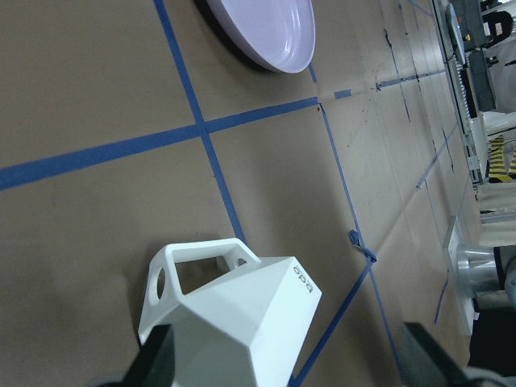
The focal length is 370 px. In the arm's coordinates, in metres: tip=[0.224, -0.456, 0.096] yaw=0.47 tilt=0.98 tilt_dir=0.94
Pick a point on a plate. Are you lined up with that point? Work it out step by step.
Plate: at (272, 30)
Spot straight below the gripper: (219, 326)
Offset right in the image ≈ 0.137 m
Offset up in the image ≈ 0.294 m
Image right, in the arm's axes = (cos(yaw), sin(yaw)) = (cos(0.47), sin(0.47)) = (0.892, 0.453)
Image up, in the arm's axes = (-sin(yaw), cos(yaw)) = (-0.453, 0.892)
Move = offset right · image right + offset up · image up = 0.137 · (0.892, 0.453) + 0.294 · (-0.453, 0.892) = (-0.011, 0.324) m
Target = tip + move = (0.224, -0.456) + (-0.011, 0.324) = (0.213, -0.132) m
Length of the move = √((-0.011)² + 0.324²) = 0.324 m
Lined up (within 0.02 m)? 0.324 ≥ 0.02, so no
